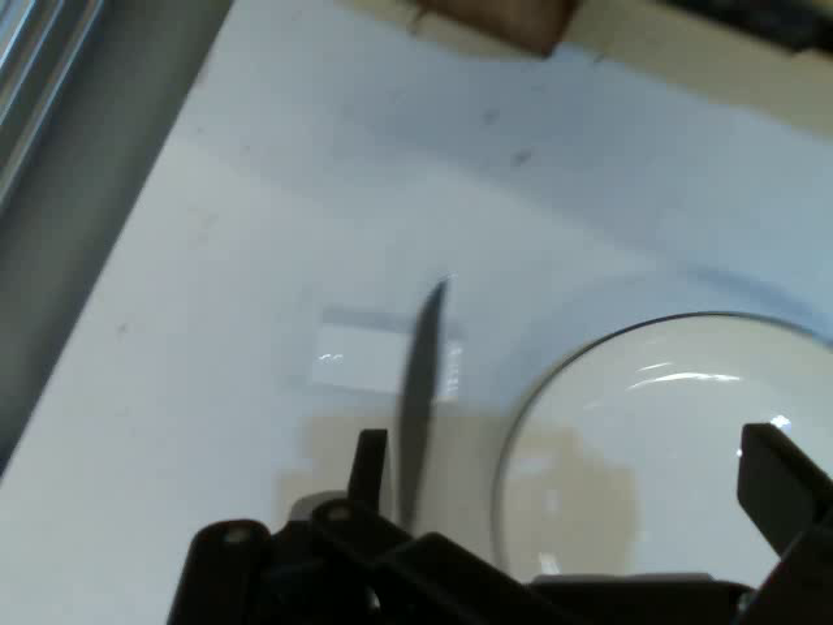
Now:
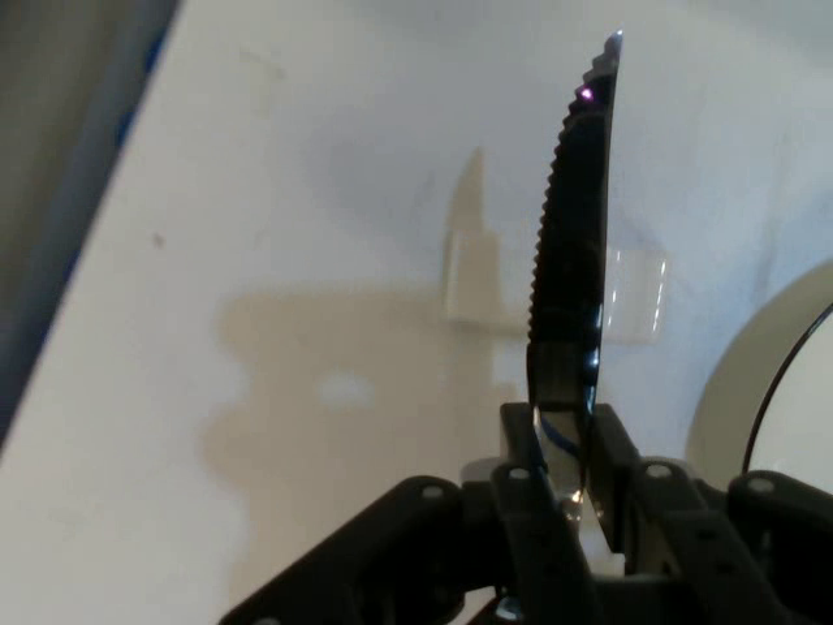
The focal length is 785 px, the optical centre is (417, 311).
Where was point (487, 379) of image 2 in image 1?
[347, 428]
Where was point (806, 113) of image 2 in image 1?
[568, 239]
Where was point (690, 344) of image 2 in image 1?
[490, 403]
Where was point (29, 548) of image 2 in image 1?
[13, 553]
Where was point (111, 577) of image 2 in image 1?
[70, 576]
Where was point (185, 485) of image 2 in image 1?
[127, 506]
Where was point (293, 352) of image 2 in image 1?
[210, 406]
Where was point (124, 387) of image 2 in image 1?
[89, 431]
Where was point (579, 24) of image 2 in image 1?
[415, 176]
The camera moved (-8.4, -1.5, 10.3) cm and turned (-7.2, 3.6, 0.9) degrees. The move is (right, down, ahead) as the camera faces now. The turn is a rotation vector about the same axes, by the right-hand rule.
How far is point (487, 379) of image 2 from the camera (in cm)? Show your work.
Match in image 1: (347, 428)
Lens distortion: small
Without the rotation = (347, 428) rotated by (7.2, -3.6, -0.9) degrees = (299, 330)
Shift in x = 299 - 487 = -188 px
Pixels from centre = 299 - 417 = -118 px
Depth = (focal length * move right - pixels from centre * move ahead) / shift = (785 * (-8.4) - (-118) * 10.3) / (-188) = (-6594 - (-1215.4)) / (-188) = -5378.6 / (-188) = 28.6 cm
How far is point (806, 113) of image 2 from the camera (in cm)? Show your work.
Match in image 1: (568, 239)
Lens distortion: small
Without the rotation = (568, 239) rotated by (7.2, -3.6, -0.9) degrees = (518, 137)
Shift in x = 518 - 806 = -288 px
Pixels from centre = 518 - 417 = 101 px
Depth = (focal length * move right - pixels from centre * move ahead) / shift = (785 * (-8.4) - 101 * 10.3) / (-288) = (-6594 - 1040.3) / (-288) = -7634.3 / (-288) = 26.5 cm
